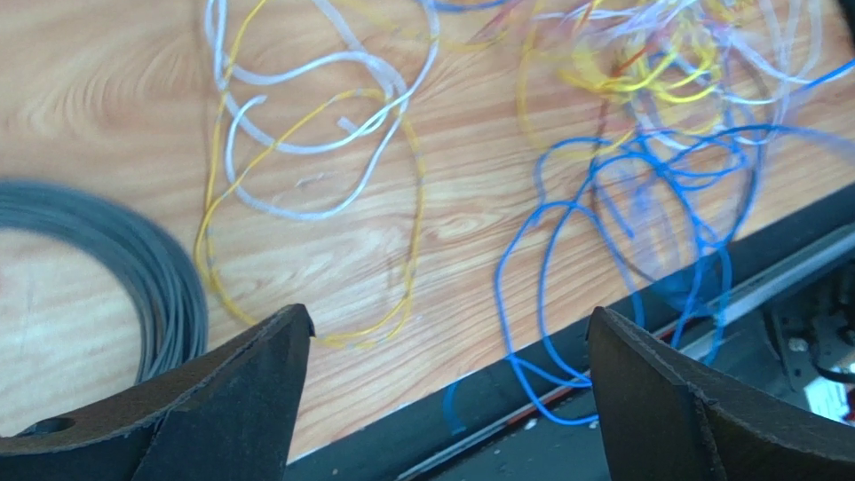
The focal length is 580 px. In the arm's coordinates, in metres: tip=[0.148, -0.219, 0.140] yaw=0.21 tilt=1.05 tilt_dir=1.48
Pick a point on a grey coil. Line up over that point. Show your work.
Grey coil: at (75, 234)
Going straight down, the gripper lands at: (318, 319)
Error right in the image ≈ -0.096 m
Error up in the image ≈ 0.032 m
Image right, in the arm's axes = (cos(yaw), sin(yaw)) = (cos(0.21), sin(0.21)) = (0.978, 0.208)
Image up, in the arm's axes = (-sin(yaw), cos(yaw)) = (-0.208, 0.978)
Move = error right × image right + error up × image up = -0.096 × (0.978, 0.208) + 0.032 × (-0.208, 0.978) = (-0.101, 0.011) m
Target = tip + move = (0.148, -0.219) + (-0.101, 0.011) = (0.047, -0.208) m
Length of the move = √((-0.101)² + 0.011²) = 0.102 m
Already lined up (within 0.02 m)? 0.102 ≥ 0.02, so no
